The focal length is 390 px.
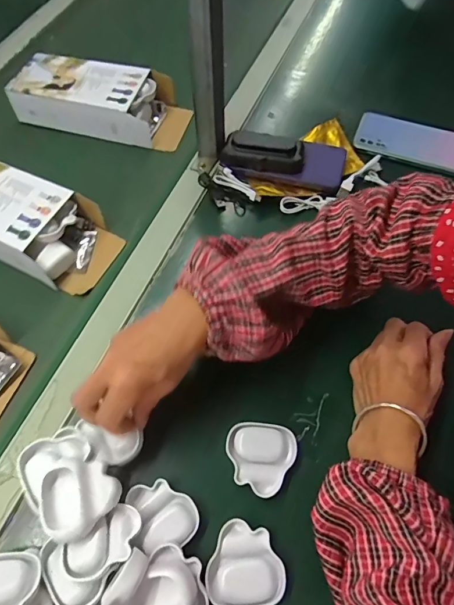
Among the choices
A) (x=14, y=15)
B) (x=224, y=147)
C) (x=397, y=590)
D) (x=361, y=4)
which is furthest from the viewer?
(x=14, y=15)

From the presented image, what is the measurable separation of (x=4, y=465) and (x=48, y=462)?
2.34 inches

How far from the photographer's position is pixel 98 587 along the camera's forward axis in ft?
0.97

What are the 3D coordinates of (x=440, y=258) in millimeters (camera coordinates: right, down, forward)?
(158, -32, 298)

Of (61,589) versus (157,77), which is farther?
(157,77)

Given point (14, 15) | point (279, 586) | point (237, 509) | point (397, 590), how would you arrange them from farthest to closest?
point (14, 15) > point (237, 509) > point (279, 586) > point (397, 590)

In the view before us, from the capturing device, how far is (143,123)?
1.791 ft

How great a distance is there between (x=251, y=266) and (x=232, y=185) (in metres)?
0.21

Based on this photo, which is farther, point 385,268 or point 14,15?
point 14,15

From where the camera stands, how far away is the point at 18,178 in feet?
1.55

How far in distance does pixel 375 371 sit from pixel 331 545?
15.2cm

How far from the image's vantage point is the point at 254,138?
52.5cm

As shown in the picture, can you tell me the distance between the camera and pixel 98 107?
54.7cm

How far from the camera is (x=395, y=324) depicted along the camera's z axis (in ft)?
1.30

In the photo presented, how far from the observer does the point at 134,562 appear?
29.1cm

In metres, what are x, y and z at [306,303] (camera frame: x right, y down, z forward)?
(0.071, 0.001, 0.355)

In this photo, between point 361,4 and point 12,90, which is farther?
point 361,4

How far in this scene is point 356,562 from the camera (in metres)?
0.30

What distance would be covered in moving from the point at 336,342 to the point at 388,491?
0.630 ft

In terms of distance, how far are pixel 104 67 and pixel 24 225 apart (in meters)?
0.30

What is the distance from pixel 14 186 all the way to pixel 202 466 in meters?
0.39

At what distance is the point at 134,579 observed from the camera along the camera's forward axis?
0.28 m

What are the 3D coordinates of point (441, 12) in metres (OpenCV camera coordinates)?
(0.341, -0.463, 0.651)
